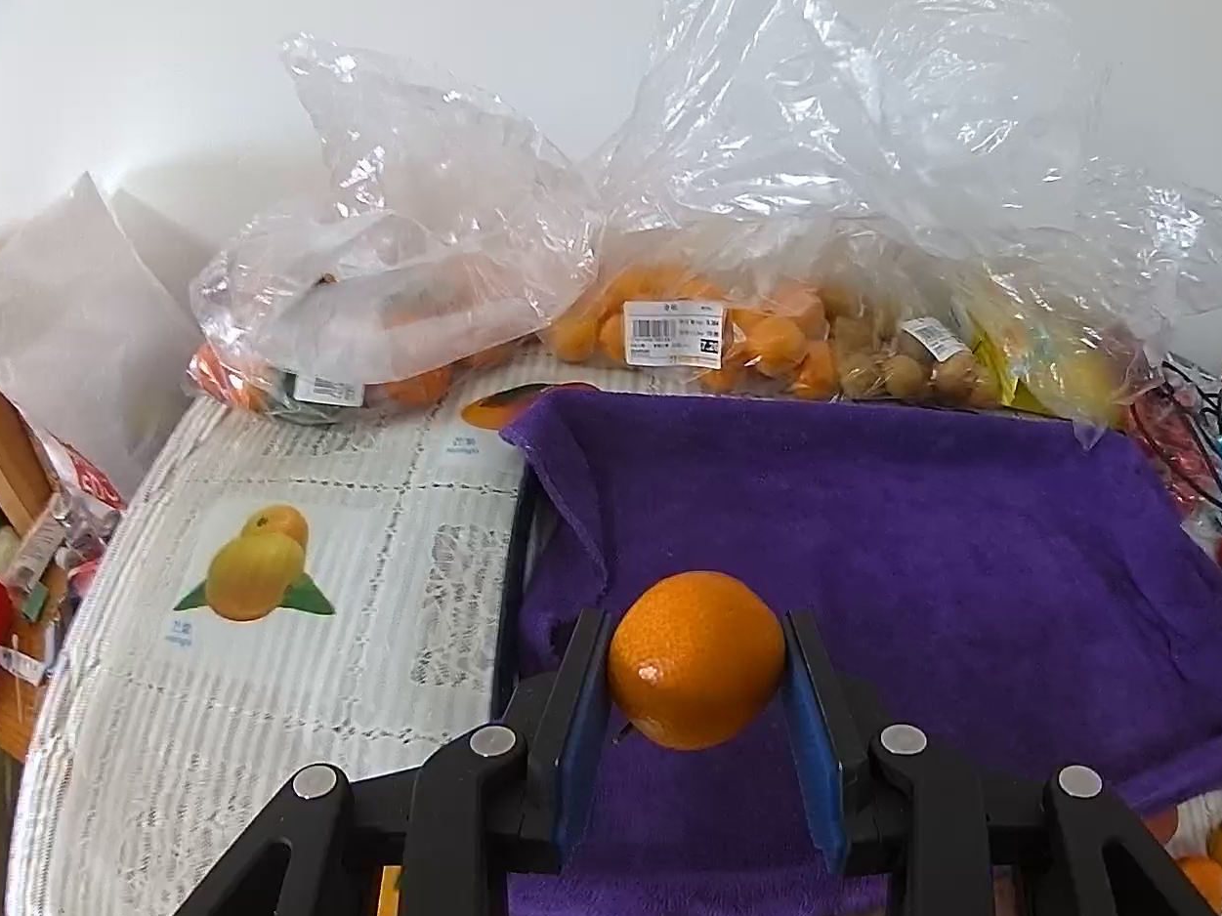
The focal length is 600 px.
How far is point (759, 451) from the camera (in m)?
0.28
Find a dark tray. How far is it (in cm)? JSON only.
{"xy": [516, 568], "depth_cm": 20.6}
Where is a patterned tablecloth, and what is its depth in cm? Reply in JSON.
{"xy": [247, 705], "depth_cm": 17.3}
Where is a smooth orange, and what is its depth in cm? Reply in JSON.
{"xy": [696, 661], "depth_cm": 9.6}
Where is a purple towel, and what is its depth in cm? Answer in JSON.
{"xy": [950, 568], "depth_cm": 26.1}
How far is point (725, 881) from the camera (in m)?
0.13
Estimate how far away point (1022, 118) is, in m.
0.20
